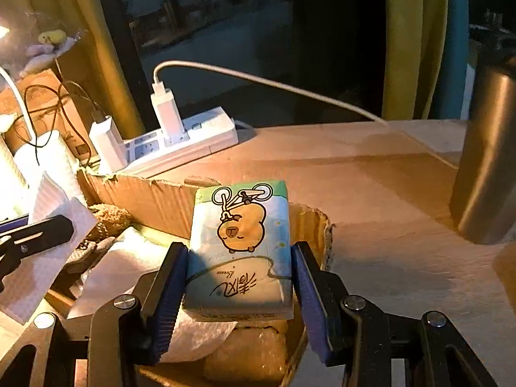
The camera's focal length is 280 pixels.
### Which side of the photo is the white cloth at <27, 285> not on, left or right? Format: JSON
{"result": "right"}

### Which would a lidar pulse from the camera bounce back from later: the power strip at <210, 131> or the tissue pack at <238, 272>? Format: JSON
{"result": "the power strip"}

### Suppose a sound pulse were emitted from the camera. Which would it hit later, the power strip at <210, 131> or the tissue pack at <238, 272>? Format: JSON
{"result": "the power strip"}

